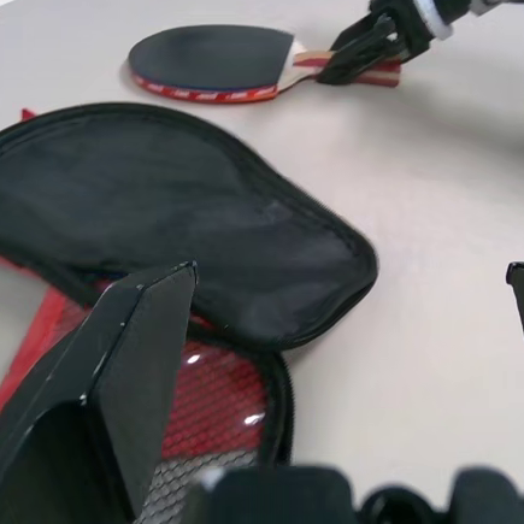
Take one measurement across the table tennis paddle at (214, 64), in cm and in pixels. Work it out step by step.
True size ≈ 18.5 cm
Edges: (129, 64), (325, 64)
Size in the image = 325 - 129 = 196 px
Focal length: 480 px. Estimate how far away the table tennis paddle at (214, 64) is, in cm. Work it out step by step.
Depth = focal length · true size / size in the image = 480 · 18.5 / 196 = 45.3 cm
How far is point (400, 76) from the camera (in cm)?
44.3
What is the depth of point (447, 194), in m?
0.327
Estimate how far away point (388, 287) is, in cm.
26.8
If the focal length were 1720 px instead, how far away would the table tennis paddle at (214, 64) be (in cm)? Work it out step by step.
Depth = focal length · true size / size in the image = 1720 · 18.5 / 196 = 162.3 cm
